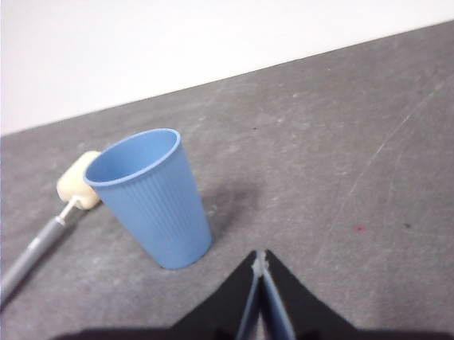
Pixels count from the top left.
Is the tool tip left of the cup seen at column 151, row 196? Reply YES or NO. NO.
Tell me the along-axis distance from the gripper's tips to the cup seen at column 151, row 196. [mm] Approximately 136 mm.
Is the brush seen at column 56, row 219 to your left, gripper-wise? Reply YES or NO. YES.
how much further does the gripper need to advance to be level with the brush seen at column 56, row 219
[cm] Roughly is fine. Approximately 27 cm.
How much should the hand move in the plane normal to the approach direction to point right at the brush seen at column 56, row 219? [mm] Left: 239 mm, down: 112 mm.
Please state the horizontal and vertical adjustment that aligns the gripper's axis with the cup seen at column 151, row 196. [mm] Left: 82 mm, down: 30 mm.
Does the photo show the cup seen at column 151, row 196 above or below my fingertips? Above.
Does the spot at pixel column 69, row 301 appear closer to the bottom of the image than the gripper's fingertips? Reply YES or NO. YES.
